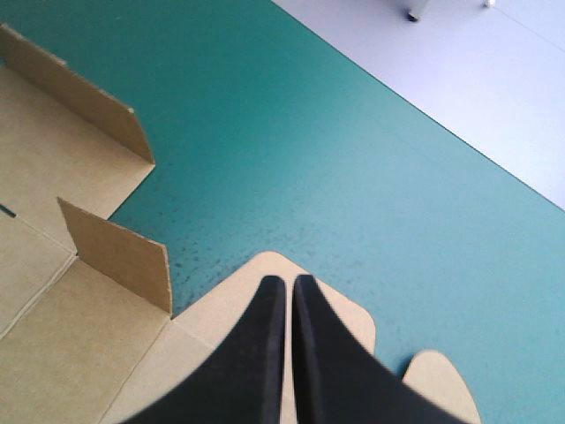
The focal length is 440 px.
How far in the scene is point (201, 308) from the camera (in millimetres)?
366

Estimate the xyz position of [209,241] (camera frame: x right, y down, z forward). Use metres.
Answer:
(-0.065, 0.045, 0.393)

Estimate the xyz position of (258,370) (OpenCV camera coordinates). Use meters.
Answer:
(-0.004, 0.030, 0.074)

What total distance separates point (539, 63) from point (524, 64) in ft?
0.264

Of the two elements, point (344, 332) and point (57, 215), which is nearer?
point (344, 332)

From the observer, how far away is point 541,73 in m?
1.796

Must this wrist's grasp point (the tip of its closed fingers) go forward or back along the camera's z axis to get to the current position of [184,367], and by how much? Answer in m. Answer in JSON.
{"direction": "forward", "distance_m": 0.222}

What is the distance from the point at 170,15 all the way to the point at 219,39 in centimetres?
6.1

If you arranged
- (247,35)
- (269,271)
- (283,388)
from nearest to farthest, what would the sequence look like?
(283,388), (269,271), (247,35)

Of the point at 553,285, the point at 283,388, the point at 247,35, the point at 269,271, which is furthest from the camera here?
the point at 247,35

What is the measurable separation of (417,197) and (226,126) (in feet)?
0.698

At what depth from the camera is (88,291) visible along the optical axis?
35.4 centimetres

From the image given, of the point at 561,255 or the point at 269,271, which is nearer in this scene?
the point at 269,271

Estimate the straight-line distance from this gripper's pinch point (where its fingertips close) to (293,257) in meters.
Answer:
0.282

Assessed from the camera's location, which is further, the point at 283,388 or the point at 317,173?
the point at 317,173

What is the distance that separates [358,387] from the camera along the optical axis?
69mm

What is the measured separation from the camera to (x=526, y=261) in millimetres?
451

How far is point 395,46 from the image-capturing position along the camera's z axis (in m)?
1.682

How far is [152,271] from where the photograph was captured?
0.311m

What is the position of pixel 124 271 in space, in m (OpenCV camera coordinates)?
(-0.120, 0.061, 0.335)

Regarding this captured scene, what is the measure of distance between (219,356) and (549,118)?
1.930 m

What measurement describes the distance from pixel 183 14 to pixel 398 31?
1.411 metres

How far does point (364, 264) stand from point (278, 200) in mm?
102

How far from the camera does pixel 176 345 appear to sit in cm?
35.0

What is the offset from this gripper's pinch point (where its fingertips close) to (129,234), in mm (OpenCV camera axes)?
(-100, -4, 161)

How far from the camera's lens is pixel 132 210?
39.1 centimetres

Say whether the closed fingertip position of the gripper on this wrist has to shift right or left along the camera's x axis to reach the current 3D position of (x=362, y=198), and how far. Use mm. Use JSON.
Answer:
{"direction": "right", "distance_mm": 81}
